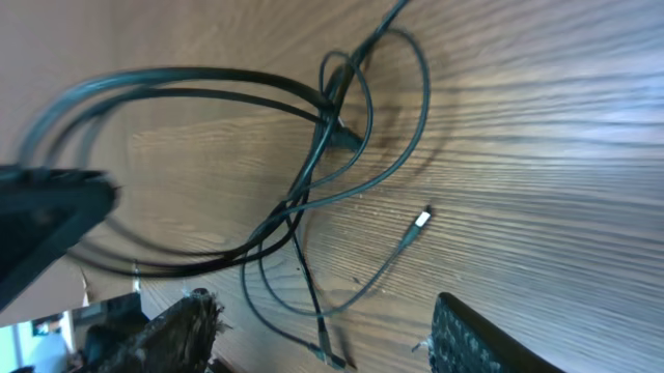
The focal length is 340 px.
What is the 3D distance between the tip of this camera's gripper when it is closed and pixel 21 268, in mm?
139

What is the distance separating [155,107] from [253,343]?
45.6 cm

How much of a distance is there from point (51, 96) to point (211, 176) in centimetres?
48.3

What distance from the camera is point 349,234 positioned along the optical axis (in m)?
0.30

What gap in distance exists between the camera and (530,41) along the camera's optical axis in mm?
186

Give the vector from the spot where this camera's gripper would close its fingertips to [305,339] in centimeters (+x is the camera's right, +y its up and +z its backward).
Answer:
(-2.5, -13.0, -26.2)

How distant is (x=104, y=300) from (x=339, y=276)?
2.374ft

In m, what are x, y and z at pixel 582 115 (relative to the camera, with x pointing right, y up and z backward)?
(0.131, 0.036, -0.172)

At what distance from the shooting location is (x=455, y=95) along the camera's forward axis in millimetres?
218

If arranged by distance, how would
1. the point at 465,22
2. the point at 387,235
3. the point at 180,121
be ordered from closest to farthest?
the point at 465,22
the point at 387,235
the point at 180,121

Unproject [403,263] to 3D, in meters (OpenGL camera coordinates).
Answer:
(0.057, -0.061, -0.260)

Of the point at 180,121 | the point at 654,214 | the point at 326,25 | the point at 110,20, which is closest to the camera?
the point at 654,214

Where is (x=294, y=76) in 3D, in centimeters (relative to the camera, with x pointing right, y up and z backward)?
(-3.4, 10.7, -33.2)

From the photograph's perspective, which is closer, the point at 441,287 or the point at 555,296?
the point at 555,296

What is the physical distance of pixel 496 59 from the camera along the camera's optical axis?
19.9 centimetres

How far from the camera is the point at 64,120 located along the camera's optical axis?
679mm

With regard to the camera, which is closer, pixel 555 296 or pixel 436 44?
pixel 555 296

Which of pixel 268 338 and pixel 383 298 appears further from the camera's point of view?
pixel 268 338

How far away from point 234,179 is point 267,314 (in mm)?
172

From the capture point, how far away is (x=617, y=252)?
167 mm

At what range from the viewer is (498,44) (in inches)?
7.77

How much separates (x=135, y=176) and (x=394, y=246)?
0.69 meters

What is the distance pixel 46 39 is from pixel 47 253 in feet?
2.52

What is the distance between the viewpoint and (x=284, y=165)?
13.96 inches

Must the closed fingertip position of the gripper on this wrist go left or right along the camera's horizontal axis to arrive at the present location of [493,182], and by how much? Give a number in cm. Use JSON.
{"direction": "right", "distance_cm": 10.2}

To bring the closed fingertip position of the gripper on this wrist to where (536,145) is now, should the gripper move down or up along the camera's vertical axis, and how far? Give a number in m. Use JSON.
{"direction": "up", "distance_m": 0.057}

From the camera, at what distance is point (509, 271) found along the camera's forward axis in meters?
0.20
